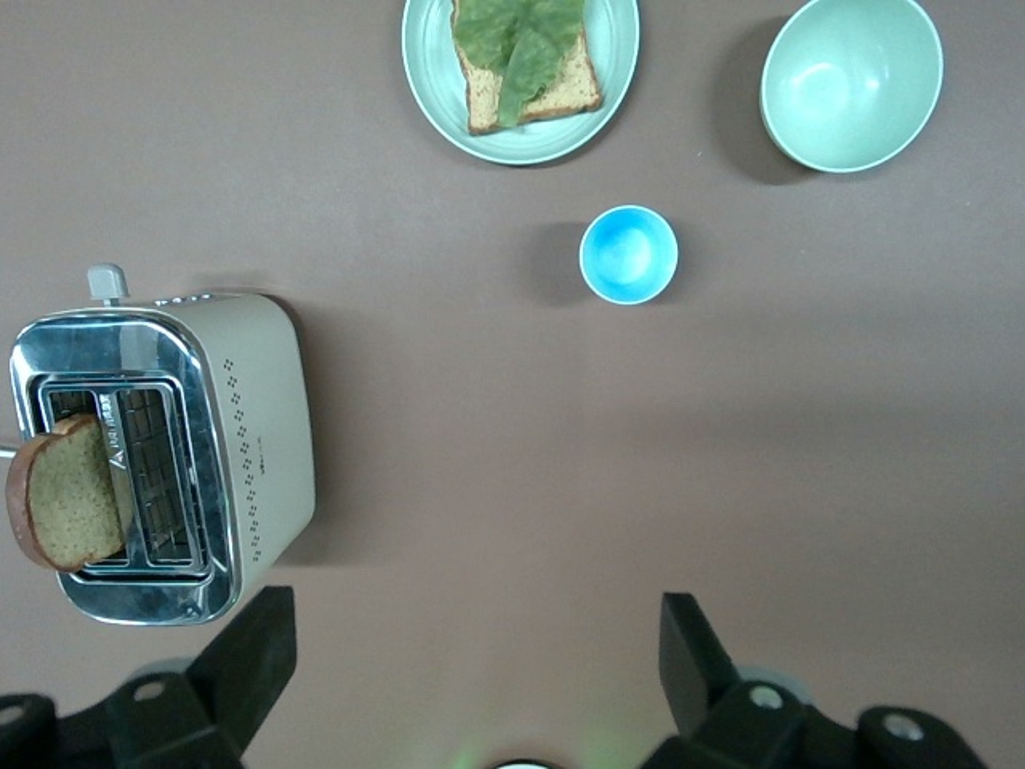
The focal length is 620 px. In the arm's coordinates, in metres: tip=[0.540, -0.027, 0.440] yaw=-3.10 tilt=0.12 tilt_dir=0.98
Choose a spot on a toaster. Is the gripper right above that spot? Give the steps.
Toaster: pixel (189, 380)
Spot straight below the gripper: (540, 370)
Offset right in the picture ≈ -0.241 m
Offset up in the picture ≈ 0.023 m
Picture right, in the arm's axes = (cos(yaw), sin(yaw)) = (cos(-3.10), sin(-3.10)) = (-0.999, -0.042)
Picture up, in the arm's axes = (-sin(yaw), cos(yaw)) = (0.042, -0.999)
Move = offset right × picture right + offset up × picture up = -0.241 × (-0.999, -0.042) + 0.023 × (0.042, -0.999) = (0.242, -0.013) m
New position = tip + move = (0.540, -0.027) + (0.242, -0.013) = (0.782, -0.040) m
Distance to move = √(0.242² + (-0.013)²) = 0.242 m
Lined up (within 0.02 m)? 0.242 ≥ 0.02, so no
